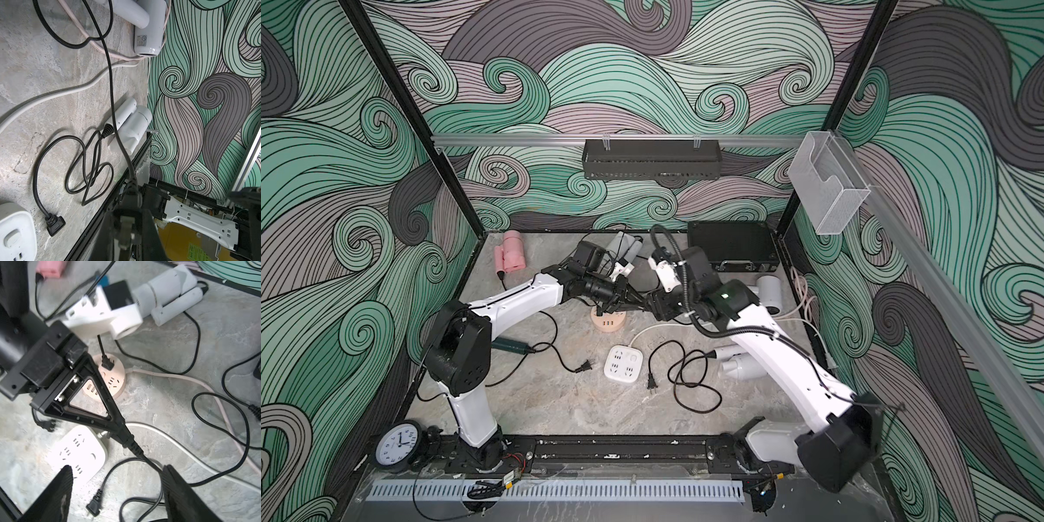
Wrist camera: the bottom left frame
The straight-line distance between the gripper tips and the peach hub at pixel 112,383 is 9.7in.
